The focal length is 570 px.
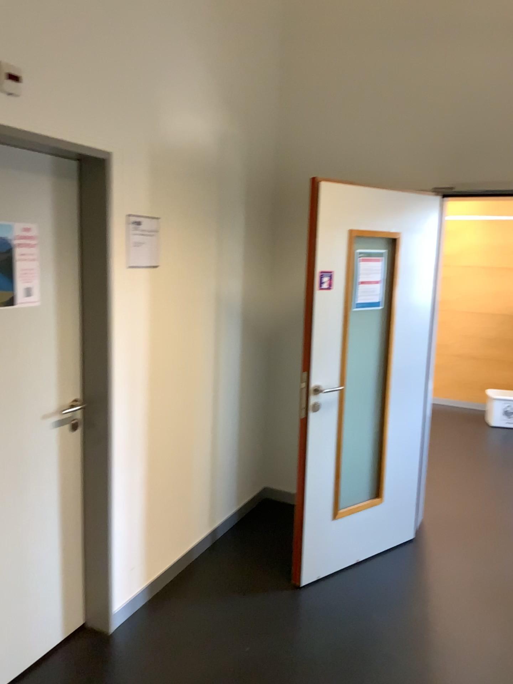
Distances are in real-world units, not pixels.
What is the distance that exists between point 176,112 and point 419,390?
1959 millimetres

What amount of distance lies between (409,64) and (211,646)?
122 inches

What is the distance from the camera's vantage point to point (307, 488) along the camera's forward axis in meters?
2.83

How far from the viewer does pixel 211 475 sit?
127 inches

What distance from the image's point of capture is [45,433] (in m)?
2.22

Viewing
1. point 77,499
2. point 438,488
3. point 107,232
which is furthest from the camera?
point 438,488

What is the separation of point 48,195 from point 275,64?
1978 millimetres

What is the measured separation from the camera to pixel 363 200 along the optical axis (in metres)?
2.78

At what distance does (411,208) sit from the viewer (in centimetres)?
300

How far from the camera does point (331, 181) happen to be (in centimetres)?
308

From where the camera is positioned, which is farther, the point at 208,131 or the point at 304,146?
the point at 304,146

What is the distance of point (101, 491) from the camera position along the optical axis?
2.43 m

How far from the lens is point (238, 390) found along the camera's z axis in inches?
136

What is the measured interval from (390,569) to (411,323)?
4.34 feet

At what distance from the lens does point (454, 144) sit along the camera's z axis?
313 cm

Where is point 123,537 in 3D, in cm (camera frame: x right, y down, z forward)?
(-59, 89, 252)

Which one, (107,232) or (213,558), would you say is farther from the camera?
(213,558)

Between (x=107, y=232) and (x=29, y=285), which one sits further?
(x=107, y=232)

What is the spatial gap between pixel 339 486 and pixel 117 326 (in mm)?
1481

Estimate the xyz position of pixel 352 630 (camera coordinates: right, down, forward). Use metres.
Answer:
(0.43, 1.32, 2.54)

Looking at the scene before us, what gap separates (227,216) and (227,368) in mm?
861

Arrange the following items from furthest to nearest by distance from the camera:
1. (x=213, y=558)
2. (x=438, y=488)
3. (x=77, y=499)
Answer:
(x=438, y=488) > (x=213, y=558) > (x=77, y=499)

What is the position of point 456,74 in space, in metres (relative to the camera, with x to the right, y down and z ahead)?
(1.09, -1.40, 3.08)
